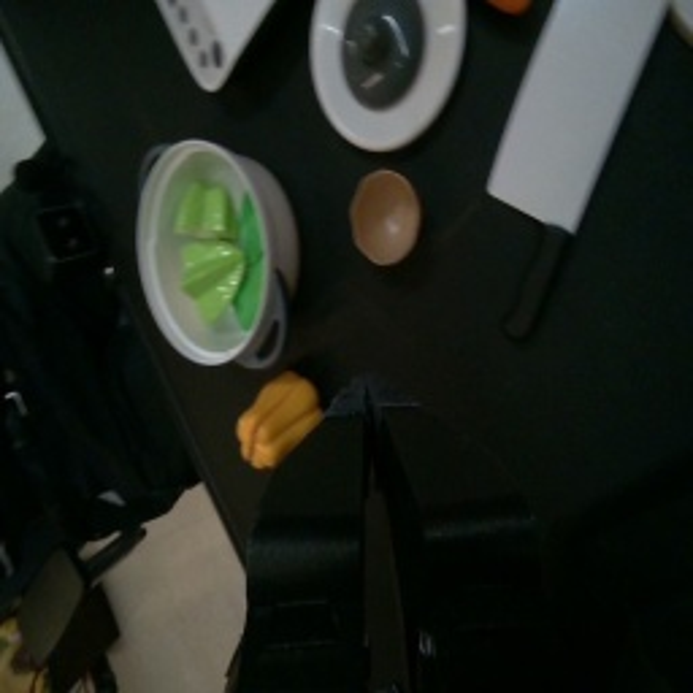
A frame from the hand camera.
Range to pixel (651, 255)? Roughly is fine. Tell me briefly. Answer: Somewhere near 233 mm.
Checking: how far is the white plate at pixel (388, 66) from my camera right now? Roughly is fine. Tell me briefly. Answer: Maybe 267 mm.
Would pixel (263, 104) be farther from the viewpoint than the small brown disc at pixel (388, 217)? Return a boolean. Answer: True
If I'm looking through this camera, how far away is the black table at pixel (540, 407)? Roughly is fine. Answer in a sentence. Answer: Its depth is about 270 mm.
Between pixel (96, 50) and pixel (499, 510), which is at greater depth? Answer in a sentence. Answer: I think pixel (96, 50).
